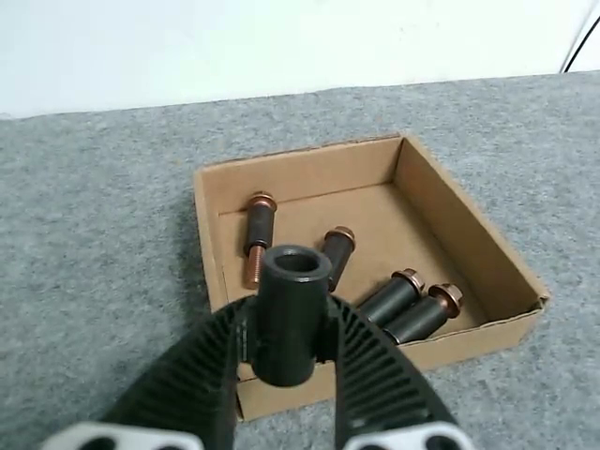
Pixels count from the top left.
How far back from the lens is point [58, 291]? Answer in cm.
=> Estimated at 25.0cm.
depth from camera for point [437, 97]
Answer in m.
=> I'd say 0.430m.
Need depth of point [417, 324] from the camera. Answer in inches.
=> 8.4in.
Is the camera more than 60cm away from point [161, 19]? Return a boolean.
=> False
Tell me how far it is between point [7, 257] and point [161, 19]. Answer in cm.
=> It's about 23.7cm.
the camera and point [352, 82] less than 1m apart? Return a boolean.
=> True
